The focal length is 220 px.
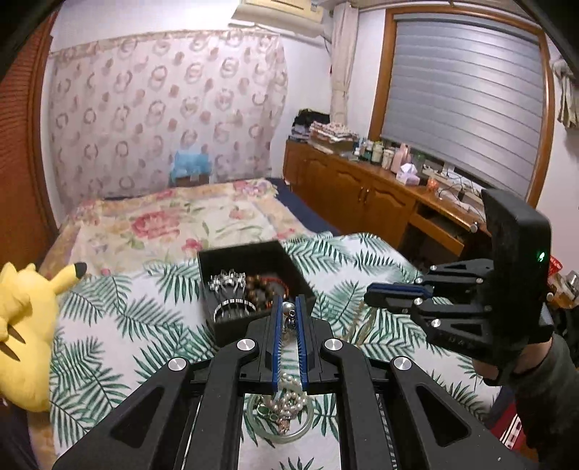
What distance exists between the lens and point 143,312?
25.8cm

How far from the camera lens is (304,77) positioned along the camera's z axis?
70.61 inches

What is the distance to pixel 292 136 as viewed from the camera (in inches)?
83.77

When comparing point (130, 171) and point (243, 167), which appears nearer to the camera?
point (130, 171)

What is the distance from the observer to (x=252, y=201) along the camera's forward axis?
1.291 metres

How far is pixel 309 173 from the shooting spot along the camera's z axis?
6.390 ft

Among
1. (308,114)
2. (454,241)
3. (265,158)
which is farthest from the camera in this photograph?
(265,158)

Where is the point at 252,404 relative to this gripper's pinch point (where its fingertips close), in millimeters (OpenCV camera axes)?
(-39, 133, 60)

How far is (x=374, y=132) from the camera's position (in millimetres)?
1705

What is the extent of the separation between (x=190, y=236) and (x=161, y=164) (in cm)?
124.8

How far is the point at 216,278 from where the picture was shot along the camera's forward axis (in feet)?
1.066

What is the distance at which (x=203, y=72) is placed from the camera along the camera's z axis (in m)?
1.379

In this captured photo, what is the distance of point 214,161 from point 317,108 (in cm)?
122.9

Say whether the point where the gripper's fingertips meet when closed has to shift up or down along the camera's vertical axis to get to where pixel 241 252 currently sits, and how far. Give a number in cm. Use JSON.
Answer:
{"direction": "up", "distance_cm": 2.6}

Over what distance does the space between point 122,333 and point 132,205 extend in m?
1.153

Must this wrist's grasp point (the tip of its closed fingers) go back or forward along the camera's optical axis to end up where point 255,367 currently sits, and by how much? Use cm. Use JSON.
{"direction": "back", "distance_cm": 5.9}

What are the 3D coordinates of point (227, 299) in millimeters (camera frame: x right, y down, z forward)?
(-89, 76, 307)

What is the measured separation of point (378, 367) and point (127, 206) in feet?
4.602

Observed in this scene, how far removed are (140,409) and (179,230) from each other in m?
1.014

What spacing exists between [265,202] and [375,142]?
1.170m

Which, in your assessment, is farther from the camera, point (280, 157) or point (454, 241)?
point (280, 157)

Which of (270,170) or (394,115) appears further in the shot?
(270,170)

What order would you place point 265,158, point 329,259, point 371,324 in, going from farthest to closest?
1. point 265,158
2. point 329,259
3. point 371,324

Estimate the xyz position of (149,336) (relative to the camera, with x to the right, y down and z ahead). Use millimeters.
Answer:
(-182, 117, 232)

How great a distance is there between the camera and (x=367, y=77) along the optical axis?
153.6cm

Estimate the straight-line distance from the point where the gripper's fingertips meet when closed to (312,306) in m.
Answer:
0.146

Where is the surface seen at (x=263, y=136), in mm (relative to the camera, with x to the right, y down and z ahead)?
(-254, -1079, 1976)
